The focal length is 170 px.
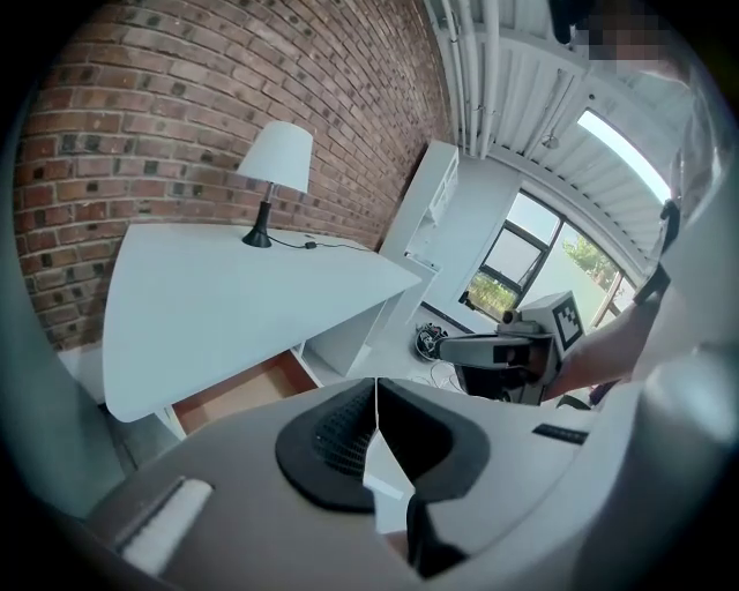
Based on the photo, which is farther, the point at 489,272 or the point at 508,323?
the point at 489,272

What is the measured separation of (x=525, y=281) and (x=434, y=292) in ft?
5.448

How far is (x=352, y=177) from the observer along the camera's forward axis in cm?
96.8

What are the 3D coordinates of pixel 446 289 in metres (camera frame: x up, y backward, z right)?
(0.085, -2.720, 1.170)

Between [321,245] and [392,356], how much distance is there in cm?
112.4

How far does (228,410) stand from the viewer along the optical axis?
0.279 m

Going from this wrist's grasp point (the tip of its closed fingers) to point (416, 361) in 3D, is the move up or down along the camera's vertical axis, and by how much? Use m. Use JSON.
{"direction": "down", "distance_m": 0.583}

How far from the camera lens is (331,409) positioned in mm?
67

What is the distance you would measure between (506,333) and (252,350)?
0.357 meters

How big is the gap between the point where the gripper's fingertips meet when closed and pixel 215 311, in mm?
287

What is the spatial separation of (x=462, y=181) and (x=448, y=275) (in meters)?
1.501

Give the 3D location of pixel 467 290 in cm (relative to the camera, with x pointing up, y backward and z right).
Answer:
(6.7, -266.8, 152.0)

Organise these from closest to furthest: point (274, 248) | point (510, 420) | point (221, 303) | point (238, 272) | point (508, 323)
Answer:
point (510, 420) < point (508, 323) < point (221, 303) < point (238, 272) < point (274, 248)

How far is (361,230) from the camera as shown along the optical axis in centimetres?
140.6

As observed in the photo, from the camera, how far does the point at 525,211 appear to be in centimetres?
221.7

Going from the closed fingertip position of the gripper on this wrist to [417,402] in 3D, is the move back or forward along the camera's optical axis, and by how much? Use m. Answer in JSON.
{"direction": "back", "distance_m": 0.039}

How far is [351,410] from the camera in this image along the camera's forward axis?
7.8 cm

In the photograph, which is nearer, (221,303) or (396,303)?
(221,303)

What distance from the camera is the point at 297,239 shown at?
73.1 centimetres

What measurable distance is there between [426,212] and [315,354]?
1649 mm

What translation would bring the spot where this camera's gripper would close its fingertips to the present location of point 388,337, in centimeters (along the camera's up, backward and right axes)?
(-38.3, -161.2, 13.6)

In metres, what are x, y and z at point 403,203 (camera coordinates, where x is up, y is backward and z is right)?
(0.880, -1.567, 0.283)

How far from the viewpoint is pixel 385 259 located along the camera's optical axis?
1162 millimetres

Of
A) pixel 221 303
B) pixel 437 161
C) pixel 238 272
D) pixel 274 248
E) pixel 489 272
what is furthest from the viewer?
pixel 489 272

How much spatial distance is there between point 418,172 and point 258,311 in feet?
5.806

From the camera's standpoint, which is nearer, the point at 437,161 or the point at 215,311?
the point at 215,311

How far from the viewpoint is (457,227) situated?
2450 millimetres
